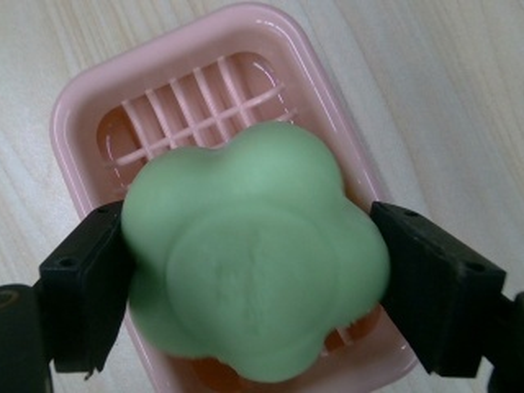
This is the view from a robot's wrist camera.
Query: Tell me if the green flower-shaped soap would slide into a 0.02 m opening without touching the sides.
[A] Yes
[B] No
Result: B
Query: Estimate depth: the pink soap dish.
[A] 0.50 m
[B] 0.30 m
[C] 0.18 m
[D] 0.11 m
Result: D
